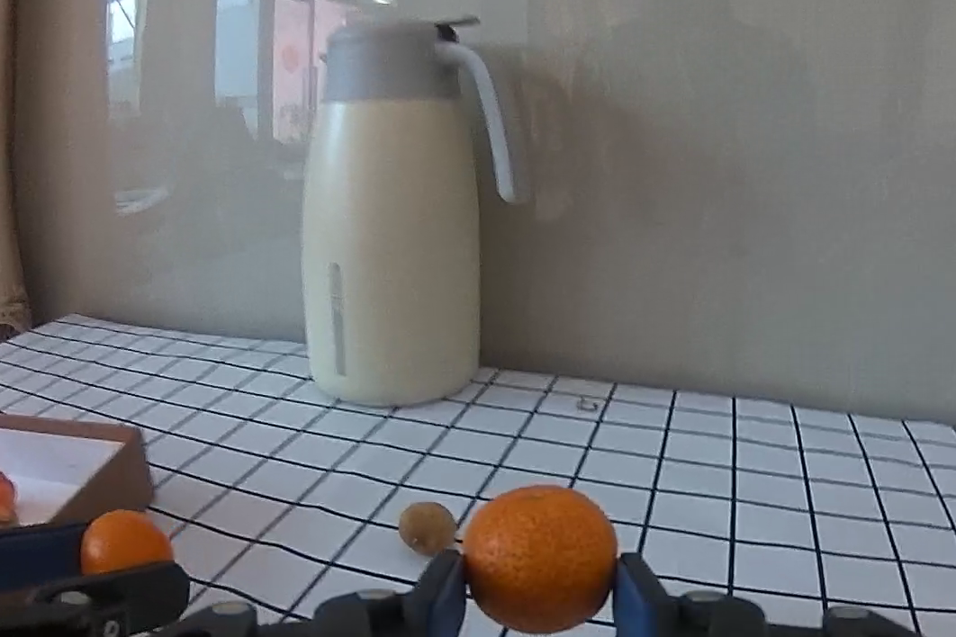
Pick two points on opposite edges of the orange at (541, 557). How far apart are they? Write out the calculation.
Real size: about 3.3 cm
Opposite edges: (531, 486), (552, 633)
Size in the image = sqrt((552 - 531)^2 + (633 - 486)^2) = 148 px
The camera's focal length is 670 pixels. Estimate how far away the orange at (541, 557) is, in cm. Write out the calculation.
Distance from the camera = focal length * real size / size in the image = 670 * 3.3 / 148 = 14.9 cm
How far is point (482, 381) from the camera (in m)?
0.531
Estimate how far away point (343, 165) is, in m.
0.421
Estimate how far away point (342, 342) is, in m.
0.459
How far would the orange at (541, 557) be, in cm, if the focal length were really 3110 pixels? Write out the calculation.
Distance from the camera = focal length * real size / size in the image = 3110 * 3.3 / 148 = 69.3 cm
